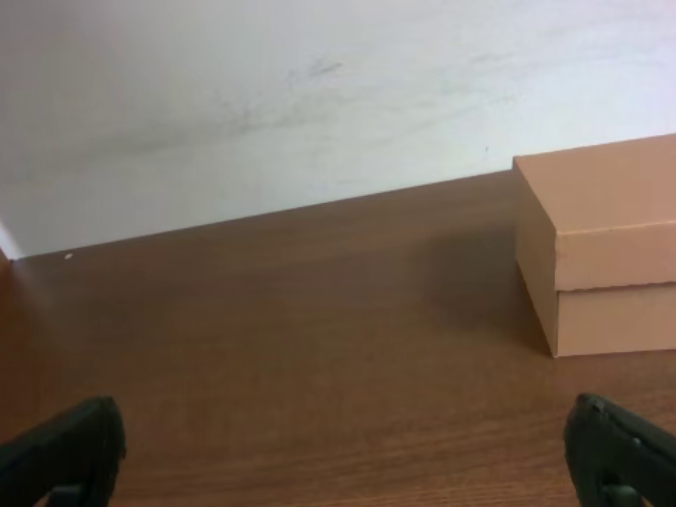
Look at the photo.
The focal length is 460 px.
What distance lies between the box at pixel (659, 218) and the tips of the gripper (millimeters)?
244

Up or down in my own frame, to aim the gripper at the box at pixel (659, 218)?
down

